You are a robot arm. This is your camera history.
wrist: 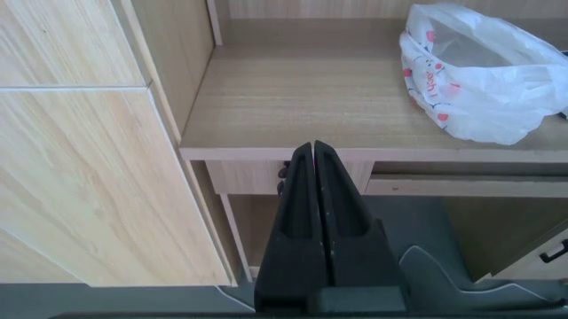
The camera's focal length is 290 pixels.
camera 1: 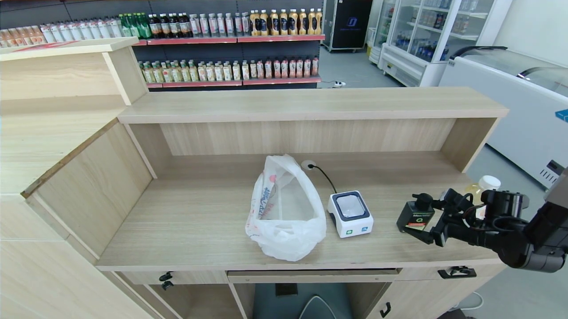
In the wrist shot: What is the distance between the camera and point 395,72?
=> 57.2 centimetres
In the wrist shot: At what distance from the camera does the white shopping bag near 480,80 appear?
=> 39.6 centimetres
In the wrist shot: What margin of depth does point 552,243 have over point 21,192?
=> 16.8 centimetres
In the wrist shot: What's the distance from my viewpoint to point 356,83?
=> 54.5 centimetres
